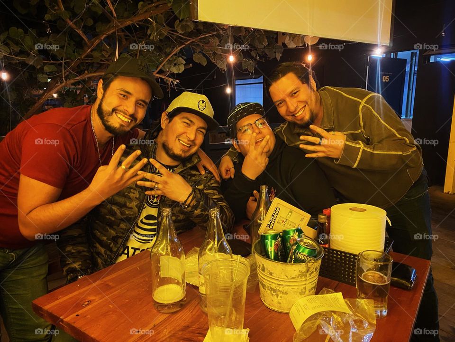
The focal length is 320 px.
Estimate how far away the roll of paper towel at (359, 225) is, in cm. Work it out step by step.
Edge pixels: (330, 222), (390, 222)
True size ≈ 22.0 cm
Size in pixels = 390 − 330 = 60 px
Distance from the camera = focal length × true size ÷ size in pixels = 320 × 22.0 ÷ 60 = 117.3 cm
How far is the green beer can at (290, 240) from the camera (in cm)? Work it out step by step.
Edge pixels: (303, 232), (285, 261)
True size ≈ 11.0 cm
Size in pixels = √((303 − 285)² + (261 − 232)²) = 34 px
Distance from the camera = focal length × true size ÷ size in pixels = 320 × 11.0 ÷ 34 = 103.5 cm
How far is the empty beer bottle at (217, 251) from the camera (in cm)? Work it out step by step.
Edge pixels: (217, 208), (204, 311)
True size ≈ 37.5 cm
Size in pixels = √((217 − 204)² + (311 − 208)²) = 104 px
Distance from the camera = focal length × true size ÷ size in pixels = 320 × 37.5 ÷ 104 = 115.4 cm
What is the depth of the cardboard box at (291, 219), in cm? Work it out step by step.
Edge pixels: (259, 228), (316, 234)
True size ≈ 22.4 cm
Size in pixels = √((316 − 259)² + (234 − 228)²) = 57 px
Distance from the camera = focal length × true size ÷ size in pixels = 320 × 22.4 ÷ 57 = 125.8 cm
